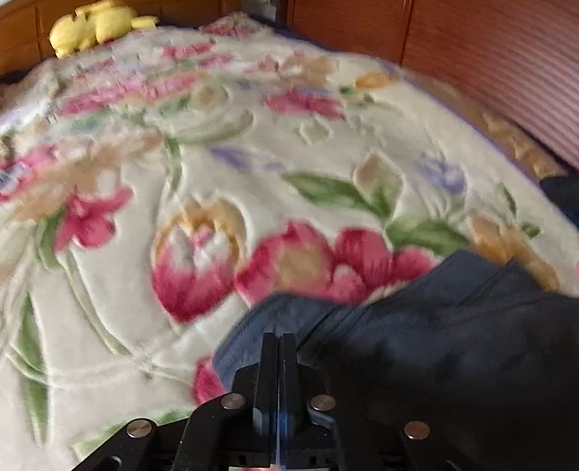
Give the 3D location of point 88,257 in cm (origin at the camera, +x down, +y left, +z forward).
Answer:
(1.4, 17.4, 22.0)

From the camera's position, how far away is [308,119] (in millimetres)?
426

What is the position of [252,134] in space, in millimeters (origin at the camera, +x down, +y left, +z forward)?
(-132, 47, 376)

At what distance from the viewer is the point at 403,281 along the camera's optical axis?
9.32 inches

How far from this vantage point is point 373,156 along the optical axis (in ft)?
1.22

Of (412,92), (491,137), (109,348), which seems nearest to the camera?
(109,348)

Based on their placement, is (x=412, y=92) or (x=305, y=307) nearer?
(x=305, y=307)

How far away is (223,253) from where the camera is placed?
23.6 centimetres

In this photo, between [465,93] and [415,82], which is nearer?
[415,82]

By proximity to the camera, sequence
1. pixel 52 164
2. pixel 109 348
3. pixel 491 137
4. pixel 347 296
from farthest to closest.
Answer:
pixel 491 137 → pixel 52 164 → pixel 347 296 → pixel 109 348

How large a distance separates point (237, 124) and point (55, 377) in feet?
1.19

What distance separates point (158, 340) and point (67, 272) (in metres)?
0.11

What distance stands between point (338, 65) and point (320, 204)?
0.45m

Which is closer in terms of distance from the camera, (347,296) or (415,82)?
(347,296)

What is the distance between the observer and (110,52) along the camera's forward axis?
2.643ft

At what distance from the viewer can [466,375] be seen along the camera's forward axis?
0.481 feet

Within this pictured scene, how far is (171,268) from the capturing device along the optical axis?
0.22 metres

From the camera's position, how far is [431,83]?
520 mm

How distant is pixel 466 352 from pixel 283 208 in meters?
0.20

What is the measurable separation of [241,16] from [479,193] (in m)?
1.32

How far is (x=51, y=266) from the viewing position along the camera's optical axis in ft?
0.69

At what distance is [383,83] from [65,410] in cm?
64.7

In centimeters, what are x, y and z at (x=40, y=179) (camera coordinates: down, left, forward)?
(-8.9, 33.3, 30.0)
